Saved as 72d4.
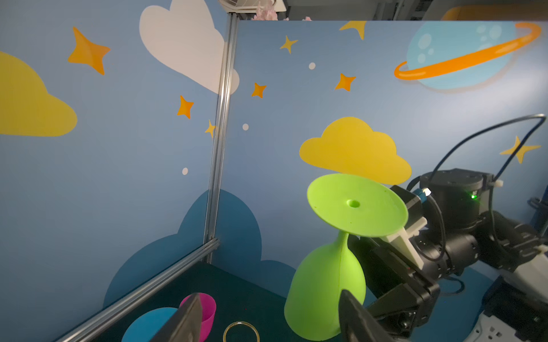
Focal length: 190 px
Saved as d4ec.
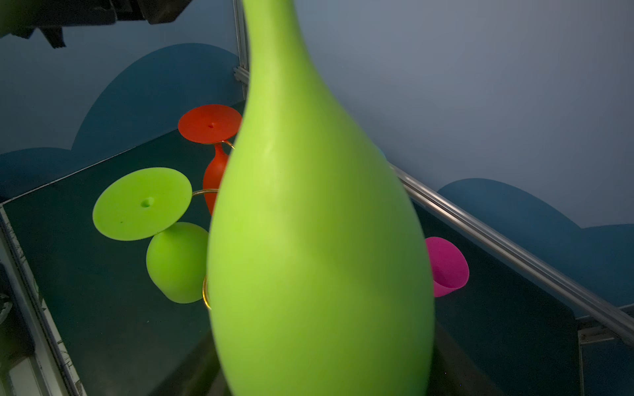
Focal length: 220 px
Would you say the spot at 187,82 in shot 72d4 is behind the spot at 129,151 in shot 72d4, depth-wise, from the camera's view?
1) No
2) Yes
2) Yes
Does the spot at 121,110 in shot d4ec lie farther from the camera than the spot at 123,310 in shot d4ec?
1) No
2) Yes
2) Yes
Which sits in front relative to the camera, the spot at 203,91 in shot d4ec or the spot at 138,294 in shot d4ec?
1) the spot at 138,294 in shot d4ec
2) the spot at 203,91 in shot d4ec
1) the spot at 138,294 in shot d4ec
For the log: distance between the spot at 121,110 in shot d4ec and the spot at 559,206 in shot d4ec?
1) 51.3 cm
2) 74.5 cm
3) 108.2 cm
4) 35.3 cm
3) 108.2 cm
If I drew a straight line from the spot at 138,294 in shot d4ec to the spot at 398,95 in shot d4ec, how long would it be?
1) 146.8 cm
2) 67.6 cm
2) 67.6 cm
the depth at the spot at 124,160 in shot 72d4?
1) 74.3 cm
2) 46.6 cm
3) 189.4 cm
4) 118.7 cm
2) 46.6 cm
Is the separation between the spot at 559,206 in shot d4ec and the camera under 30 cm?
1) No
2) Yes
1) No
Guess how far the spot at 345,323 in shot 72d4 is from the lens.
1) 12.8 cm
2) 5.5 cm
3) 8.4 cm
3) 8.4 cm
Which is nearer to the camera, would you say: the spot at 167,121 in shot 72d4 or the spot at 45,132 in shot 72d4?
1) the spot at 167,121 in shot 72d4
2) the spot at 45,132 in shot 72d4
2) the spot at 45,132 in shot 72d4
